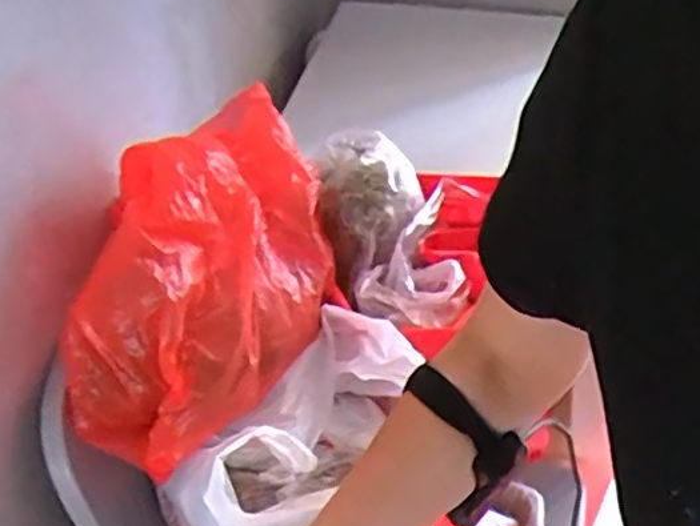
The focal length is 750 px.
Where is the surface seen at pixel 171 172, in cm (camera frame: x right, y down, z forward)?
(-14.7, -7.5, 61.7)

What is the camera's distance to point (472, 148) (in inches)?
48.33

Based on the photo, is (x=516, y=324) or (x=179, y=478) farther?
(x=179, y=478)

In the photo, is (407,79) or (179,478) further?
(407,79)

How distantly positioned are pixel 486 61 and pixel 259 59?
416 mm

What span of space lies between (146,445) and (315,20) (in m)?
0.799

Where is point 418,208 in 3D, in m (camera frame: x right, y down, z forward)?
(0.065, -0.053, 0.719)

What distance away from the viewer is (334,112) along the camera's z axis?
3.516 ft

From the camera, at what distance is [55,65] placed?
1.774 ft

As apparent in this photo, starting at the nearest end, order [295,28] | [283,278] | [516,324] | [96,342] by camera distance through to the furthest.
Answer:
[516,324] → [96,342] → [283,278] → [295,28]

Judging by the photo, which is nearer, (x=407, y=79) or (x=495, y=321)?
(x=495, y=321)

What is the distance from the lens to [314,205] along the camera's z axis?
65.1cm

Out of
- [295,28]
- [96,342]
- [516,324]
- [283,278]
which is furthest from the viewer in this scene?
[295,28]

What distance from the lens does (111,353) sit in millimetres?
567

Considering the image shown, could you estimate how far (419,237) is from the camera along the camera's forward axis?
735mm

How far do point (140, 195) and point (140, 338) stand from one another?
12.8 centimetres

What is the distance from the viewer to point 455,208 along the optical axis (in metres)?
0.774

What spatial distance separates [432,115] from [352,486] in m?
0.838

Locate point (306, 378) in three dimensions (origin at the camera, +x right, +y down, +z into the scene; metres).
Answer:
(-0.037, 0.099, 0.639)

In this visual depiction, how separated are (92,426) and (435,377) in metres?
0.276

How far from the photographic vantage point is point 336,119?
1.073 m

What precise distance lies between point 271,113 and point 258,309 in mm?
188

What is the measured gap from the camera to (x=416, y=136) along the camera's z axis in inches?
46.42
